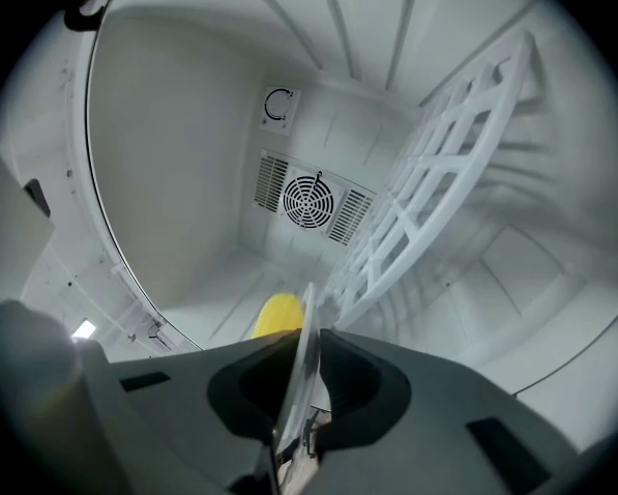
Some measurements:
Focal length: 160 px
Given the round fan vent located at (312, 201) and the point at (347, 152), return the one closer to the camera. The point at (347, 152).
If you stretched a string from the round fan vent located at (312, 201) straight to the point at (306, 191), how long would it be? Approx. 18 mm.
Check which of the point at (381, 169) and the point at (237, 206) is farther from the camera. The point at (237, 206).
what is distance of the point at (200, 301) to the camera Approx. 232 mm.
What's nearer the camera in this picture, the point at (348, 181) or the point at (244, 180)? The point at (348, 181).
